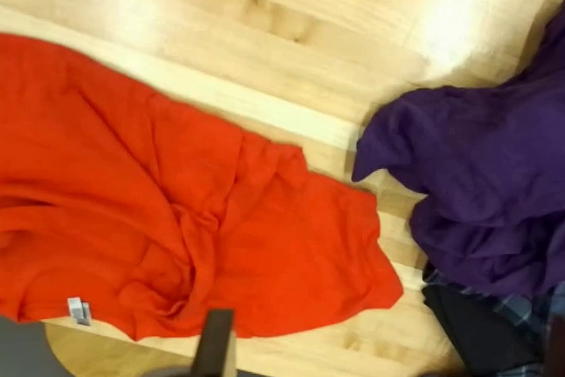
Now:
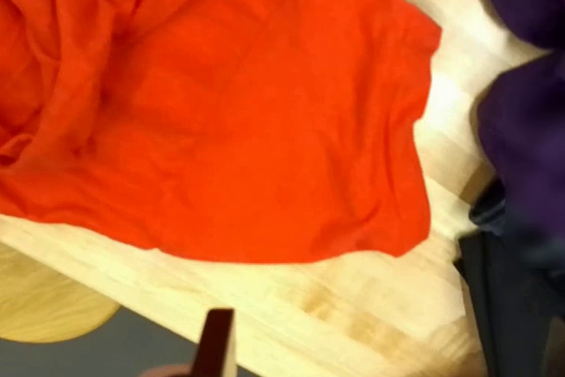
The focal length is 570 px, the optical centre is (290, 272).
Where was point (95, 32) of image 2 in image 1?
[206, 250]
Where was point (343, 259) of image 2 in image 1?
[359, 315]
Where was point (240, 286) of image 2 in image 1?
[304, 343]
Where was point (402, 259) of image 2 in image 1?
[393, 308]
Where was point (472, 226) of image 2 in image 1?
[425, 283]
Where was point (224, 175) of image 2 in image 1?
[281, 289]
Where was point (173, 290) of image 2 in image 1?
[266, 354]
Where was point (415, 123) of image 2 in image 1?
[377, 239]
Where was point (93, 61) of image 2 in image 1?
[210, 266]
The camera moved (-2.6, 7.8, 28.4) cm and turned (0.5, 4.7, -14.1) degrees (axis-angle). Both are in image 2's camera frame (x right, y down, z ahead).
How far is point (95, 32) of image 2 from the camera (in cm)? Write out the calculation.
In image 1: (206, 250)
Lens distortion: small
With the camera's turn undone = (206, 250) rotated by (-0.5, -4.7, 14.1) degrees = (166, 229)
Disparity in y = 229 - 32 = 197 px
Pixels from centre = 229 - 272 = -43 px
Depth = (focal length · move down - pixels from centre · move ahead) / disparity = (570 · 7.8 - (-43) · 28.4) / 197 = (4446 - (-1221.2)) / 197 = 5667.2 / 197 = 28.8 cm
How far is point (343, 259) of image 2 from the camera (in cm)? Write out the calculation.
In image 1: (359, 315)
Lens distortion: small
With the camera's turn undone = (359, 315) rotated by (-0.5, -4.7, 14.1) degrees = (299, 329)
Disparity in y = 329 - 259 = 70 px
Pixels from centre = 329 - 272 = 57 px
Depth = (focal length · move down - pixels from centre · move ahead) / disparity = (570 · 7.8 - 57 · 28.4) / 70 = (4446 - 1618.8) / 70 = 2827.2 / 70 = 40.4 cm
